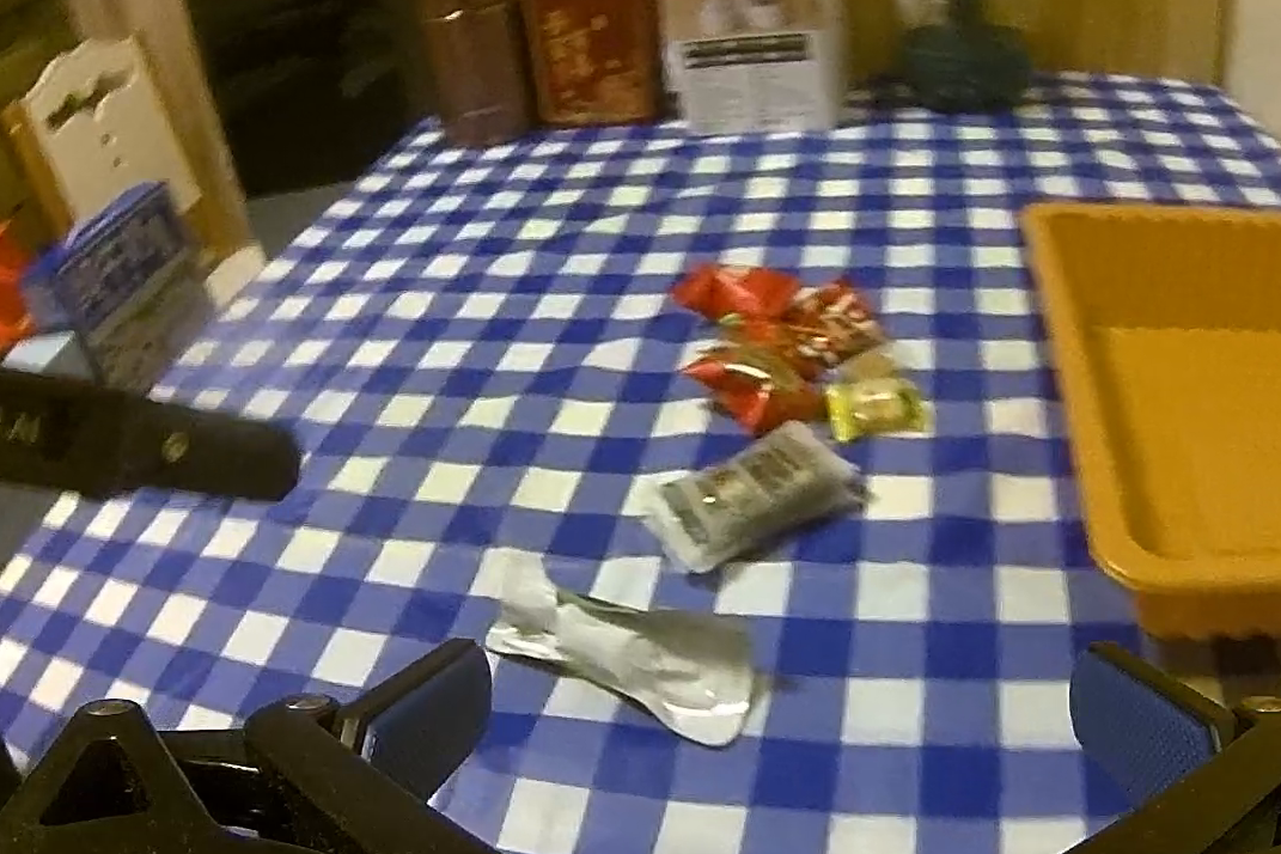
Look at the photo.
> If the frame were rotated by one half-turn, where would the small yellow packet at [876, 408] sit relative to the crumpled white wrapper at [626, 653], right or left?
Left
> If this photo were rotated 90 degrees counterclockwise, would the small yellow packet at [876, 408] be above or below the crumpled white wrapper at [626, 653]?
Above
